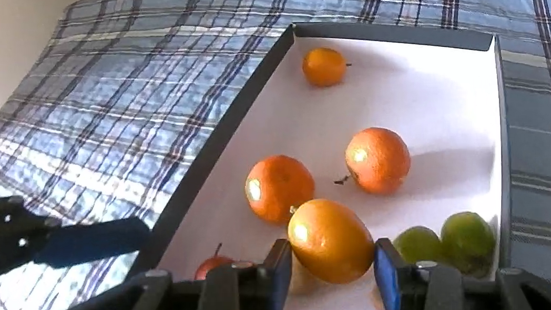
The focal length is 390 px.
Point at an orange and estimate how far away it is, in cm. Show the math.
Position in the image: (330, 241)
Edge pixels: (304, 202), (355, 280)
Apparent span = sqrt((355 - 304)^2 + (280 - 202)^2) = 93 px
Physical span: about 3.4 cm
Depth = focal length * physical span / apparent span = 390 * 3.4 / 93 = 14.3 cm
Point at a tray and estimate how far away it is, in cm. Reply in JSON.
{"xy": [219, 140], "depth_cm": 24.4}
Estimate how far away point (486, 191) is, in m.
0.228
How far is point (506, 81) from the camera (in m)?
0.302
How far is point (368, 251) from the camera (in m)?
0.135
